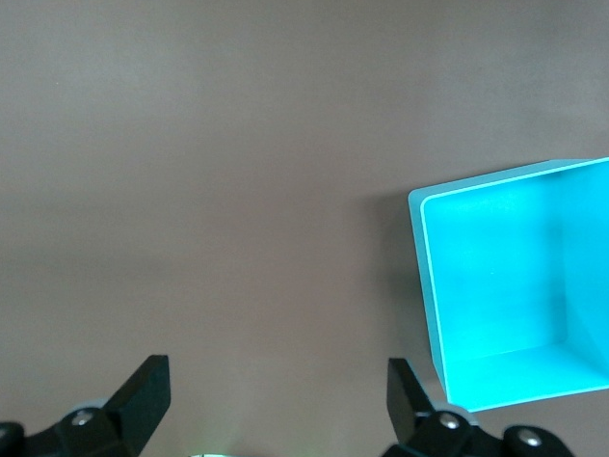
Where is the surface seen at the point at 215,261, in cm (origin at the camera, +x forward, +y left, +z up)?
(57.9, 13.8, -5.2)

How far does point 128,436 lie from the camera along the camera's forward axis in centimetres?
11.6

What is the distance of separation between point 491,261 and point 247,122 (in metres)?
0.421

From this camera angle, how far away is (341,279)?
583 mm

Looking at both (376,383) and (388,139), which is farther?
(376,383)

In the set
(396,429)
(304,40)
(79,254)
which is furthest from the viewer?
(79,254)

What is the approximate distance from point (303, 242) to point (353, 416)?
329mm

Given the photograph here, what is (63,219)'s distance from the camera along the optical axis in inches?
22.32

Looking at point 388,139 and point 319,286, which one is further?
point 319,286

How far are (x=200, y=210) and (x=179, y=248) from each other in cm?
7.0

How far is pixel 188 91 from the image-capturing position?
51.7cm

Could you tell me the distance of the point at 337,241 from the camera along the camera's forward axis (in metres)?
0.567

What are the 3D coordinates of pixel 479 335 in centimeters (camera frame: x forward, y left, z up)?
(59.7, -28.3, -17.2)

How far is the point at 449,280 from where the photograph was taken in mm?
576

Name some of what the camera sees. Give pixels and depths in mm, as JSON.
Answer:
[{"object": "box", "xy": [497, 285], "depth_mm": 577}]

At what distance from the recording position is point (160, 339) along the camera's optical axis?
616 mm

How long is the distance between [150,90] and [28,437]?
0.503 meters

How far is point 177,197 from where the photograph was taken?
21.84 inches
